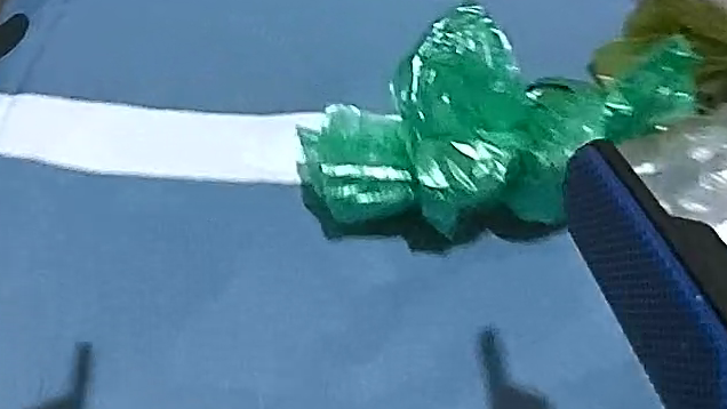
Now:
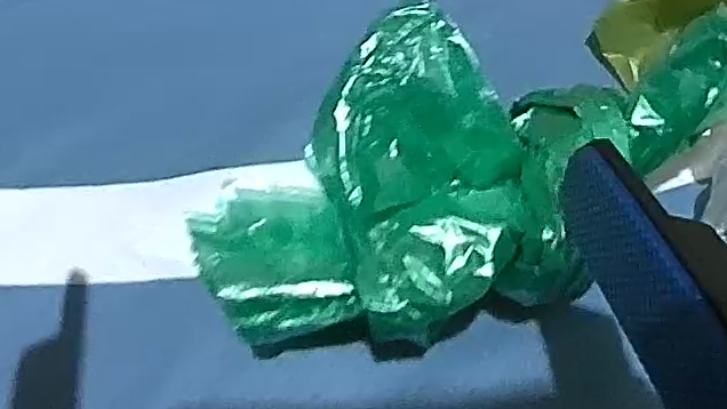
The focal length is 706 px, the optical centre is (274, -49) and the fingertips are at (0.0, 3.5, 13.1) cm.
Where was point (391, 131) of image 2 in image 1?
[446, 85]
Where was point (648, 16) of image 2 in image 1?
[634, 50]
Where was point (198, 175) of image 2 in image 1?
[297, 114]
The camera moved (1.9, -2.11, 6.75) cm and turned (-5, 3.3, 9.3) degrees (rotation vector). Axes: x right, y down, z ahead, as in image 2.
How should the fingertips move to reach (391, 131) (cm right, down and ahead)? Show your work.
Match in image 1: (446, 85)
Lens distortion: small
With the camera's turn undone = (446, 85) rotated by (5, -3.3, -9.3) degrees = (416, -4)
Parallax in y = -4 - 131 = -135 px
Pixels from centre = -4 - (-49) = 45 px
Depth = (focal length · move down - pixels from centre · move ahead) / parallax = (706 · (-2.11) - 45 · 6.75) / (-135) = (-1489.66 - 303.75) / (-135) = -1793.41 / (-135) = 13.3 cm
Right of the camera = (x - centre x) · depth / focal length = (391 - 274) · 13.3 / 706 = 2.2 cm
Down from the camera = (y - centre y) · depth / focal length = (131 - (-49)) · 13.3 / 706 = 3.4 cm
Offset = (right, down, depth) - fingertips = (2.2, 3.4, 13.3) - (0.0, 3.5, 13.1) = (2.2, -0.1, 0.2) cm
Between the fingers? maybe
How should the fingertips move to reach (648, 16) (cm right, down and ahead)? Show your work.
Match in image 1: (634, 50)
Lens distortion: large, but it has little effect on this depth
With the camera's turn undone = (634, 50) rotated by (5, -3.3, -9.3) degrees = (589, -68)
Parallax in y = -68 - 16 = -84 px
Pixels from centre = -68 - (-49) = -19 px
Depth = (focal length · move down - pixels from centre · move ahead) / parallax = (706 · (-2.11) - (-19) · 6.75) / (-84) = (-1489.66 - (-128.25)) / (-84) = -1361.41 / (-84) = 16.2 cm
Right of the camera ≈ 9.6 cm
Down from the camera ≈ 1.7 cm
Offset = (right, down, depth) - fingertips = (9.6, 1.7, 16.2) - (0.0, 3.5, 13.1) = (9.6, -1.8, 3.1) cm
Between the fingers? no
